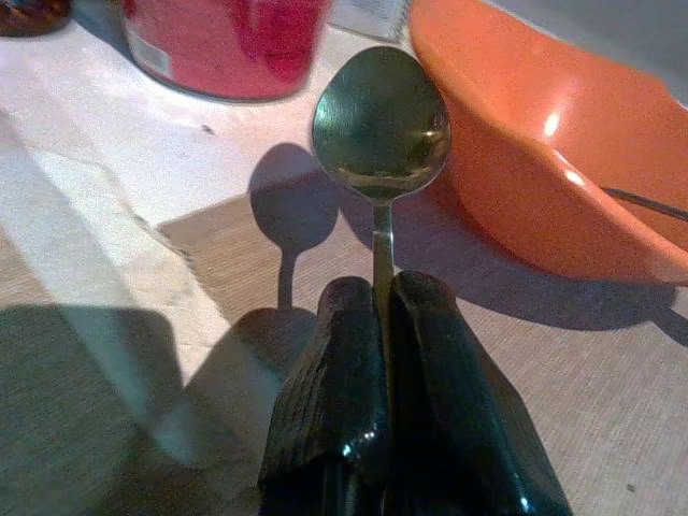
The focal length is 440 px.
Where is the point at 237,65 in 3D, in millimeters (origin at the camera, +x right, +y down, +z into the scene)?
(-56, -97, 216)

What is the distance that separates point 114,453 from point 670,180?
0.250 m

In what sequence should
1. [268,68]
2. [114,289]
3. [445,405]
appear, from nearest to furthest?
1. [445,405]
2. [114,289]
3. [268,68]

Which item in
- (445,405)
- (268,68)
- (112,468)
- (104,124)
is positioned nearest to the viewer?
(445,405)

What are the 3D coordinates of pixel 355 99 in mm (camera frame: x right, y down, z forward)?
(2, -51, 137)

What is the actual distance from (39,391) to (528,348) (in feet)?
0.490

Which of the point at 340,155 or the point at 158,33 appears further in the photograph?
the point at 158,33

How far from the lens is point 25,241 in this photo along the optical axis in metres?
0.134

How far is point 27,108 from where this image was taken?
183mm

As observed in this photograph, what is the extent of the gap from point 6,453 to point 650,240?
0.517 ft

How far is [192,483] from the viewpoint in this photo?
0.333 feet

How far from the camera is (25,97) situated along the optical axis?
187 millimetres

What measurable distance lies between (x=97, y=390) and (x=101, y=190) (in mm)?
82

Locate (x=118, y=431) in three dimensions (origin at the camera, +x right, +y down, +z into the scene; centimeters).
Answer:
(-5.5, 4.1, 10.4)

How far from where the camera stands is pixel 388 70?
5.44 inches

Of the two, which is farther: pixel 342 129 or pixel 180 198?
pixel 180 198

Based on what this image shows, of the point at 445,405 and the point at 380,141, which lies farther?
the point at 380,141

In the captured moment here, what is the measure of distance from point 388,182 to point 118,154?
11.8 centimetres

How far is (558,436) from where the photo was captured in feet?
0.442

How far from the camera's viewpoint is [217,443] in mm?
109

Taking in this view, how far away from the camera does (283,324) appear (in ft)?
0.450

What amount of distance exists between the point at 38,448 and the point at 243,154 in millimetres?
137

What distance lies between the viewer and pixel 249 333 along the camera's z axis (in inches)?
5.20
